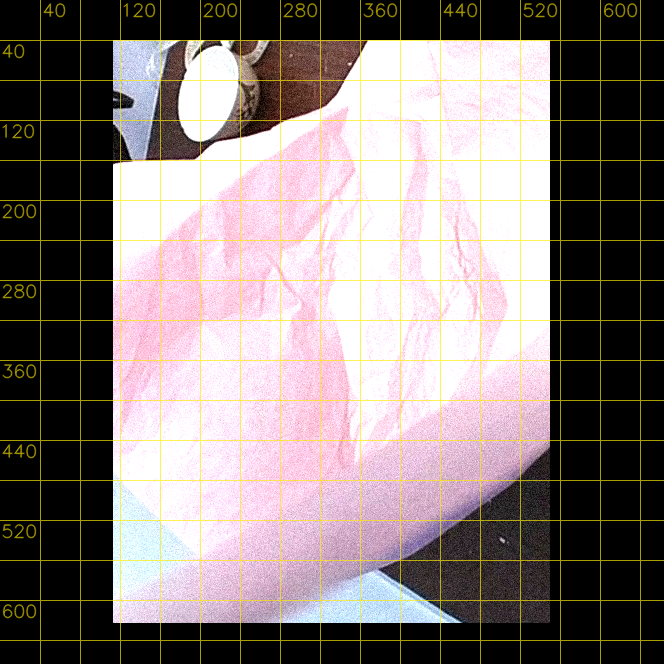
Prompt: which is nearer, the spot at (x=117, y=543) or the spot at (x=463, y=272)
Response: The spot at (x=463, y=272).

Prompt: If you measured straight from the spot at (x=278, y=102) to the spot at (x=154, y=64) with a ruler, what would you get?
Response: 32.4 cm.

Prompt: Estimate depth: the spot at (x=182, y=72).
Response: 55.8 cm.

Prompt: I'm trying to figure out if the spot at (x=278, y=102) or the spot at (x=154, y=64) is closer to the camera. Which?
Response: The spot at (x=278, y=102).

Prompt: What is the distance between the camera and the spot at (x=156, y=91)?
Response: 61.3 cm.

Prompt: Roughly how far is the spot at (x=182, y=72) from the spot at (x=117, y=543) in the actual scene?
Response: 70.7 cm.

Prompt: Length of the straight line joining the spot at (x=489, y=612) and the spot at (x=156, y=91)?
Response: 93.5 cm.

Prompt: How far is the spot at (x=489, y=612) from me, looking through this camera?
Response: 43.8 cm.

